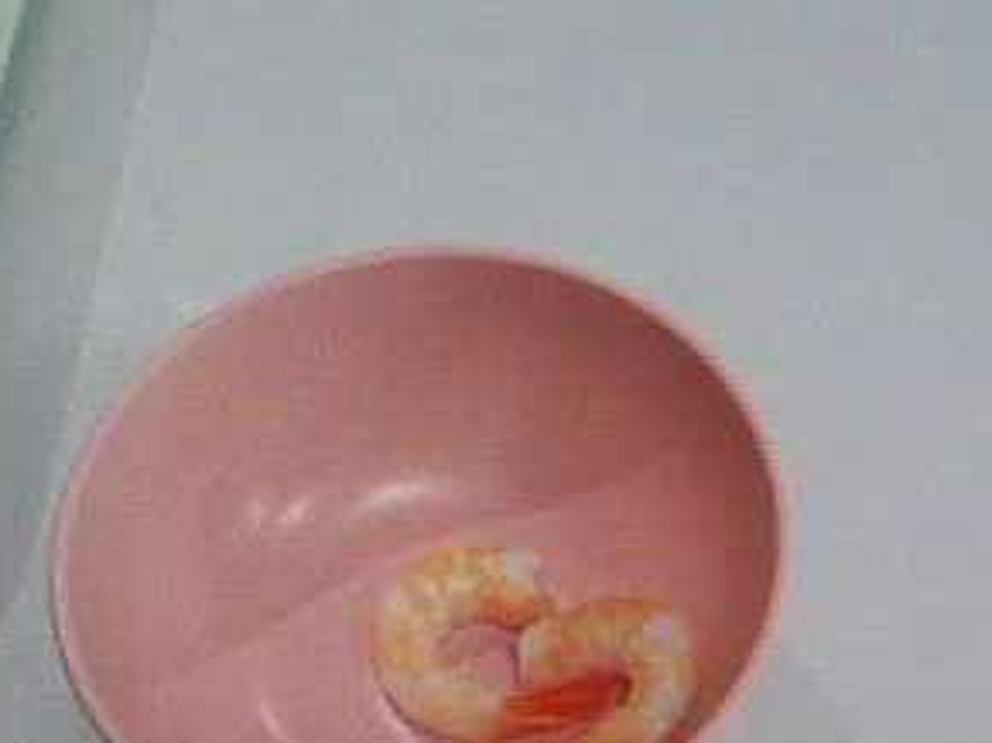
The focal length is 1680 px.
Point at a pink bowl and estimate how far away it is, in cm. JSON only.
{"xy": [377, 412], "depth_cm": 35.7}
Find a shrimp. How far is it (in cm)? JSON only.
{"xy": [603, 645], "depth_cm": 34.2}
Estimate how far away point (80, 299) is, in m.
0.414
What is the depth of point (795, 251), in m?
0.421
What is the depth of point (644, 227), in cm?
42.5
